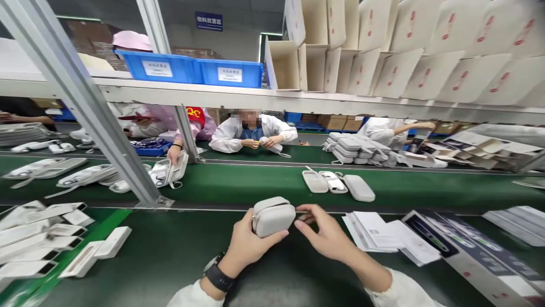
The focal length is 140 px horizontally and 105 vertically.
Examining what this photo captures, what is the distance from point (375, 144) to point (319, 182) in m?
0.54

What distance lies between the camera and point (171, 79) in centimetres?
28.3

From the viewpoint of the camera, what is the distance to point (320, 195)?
2.100 feet

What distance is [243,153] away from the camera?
3.136ft

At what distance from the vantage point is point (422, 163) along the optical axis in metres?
1.00

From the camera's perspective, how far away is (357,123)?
3623mm

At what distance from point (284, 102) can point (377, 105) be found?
0.679ft

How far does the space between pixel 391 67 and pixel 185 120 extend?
2.275 feet

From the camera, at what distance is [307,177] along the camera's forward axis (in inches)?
28.48

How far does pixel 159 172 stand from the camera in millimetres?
596

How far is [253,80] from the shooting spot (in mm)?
300

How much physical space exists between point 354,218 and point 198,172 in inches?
28.73

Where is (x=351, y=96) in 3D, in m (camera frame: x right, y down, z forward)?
(0.166, -0.158, 0.302)

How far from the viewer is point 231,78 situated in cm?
29.4

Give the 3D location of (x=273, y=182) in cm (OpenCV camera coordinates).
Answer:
(0.5, 18.1, 67.5)

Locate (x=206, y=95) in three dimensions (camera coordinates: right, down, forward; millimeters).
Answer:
(-139, -164, 287)

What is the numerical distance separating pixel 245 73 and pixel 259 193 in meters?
0.57
